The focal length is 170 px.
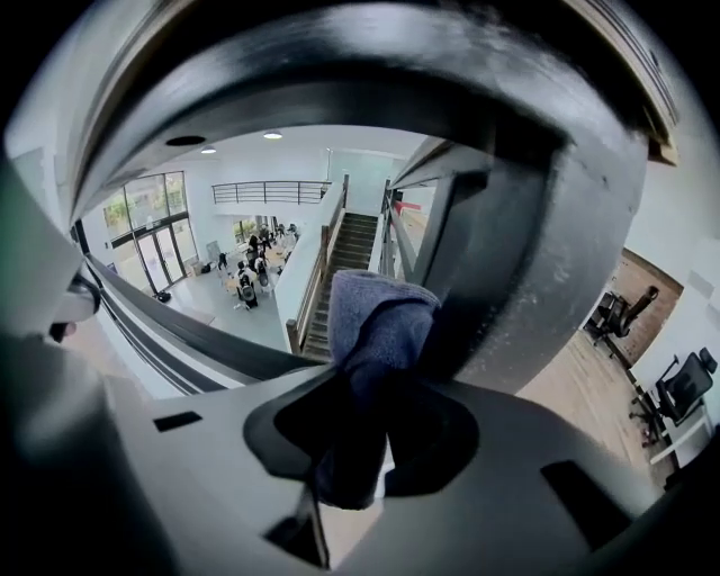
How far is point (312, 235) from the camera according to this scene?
11.937ft

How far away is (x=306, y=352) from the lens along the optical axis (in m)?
3.883

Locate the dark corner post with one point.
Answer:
[529,260]

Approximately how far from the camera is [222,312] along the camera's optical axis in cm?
453.0

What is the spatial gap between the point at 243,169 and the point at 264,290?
5.113 meters

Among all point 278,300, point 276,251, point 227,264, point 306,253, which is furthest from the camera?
point 276,251

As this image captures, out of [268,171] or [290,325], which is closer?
[290,325]

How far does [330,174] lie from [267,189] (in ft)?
8.682

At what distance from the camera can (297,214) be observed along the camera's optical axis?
6.035m

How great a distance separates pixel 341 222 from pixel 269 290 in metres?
3.487

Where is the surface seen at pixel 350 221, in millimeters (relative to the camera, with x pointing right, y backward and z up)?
(-392, -5530, 2101)

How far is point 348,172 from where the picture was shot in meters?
6.357

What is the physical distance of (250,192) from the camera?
18.975 feet

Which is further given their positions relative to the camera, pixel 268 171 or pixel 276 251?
pixel 276 251

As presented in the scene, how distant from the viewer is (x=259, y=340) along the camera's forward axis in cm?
402.8

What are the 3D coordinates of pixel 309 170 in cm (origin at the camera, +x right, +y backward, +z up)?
(-190.3, -540.6, 412.5)

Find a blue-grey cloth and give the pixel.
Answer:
(377, 320)

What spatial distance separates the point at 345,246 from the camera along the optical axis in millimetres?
5073

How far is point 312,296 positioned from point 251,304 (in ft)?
7.849
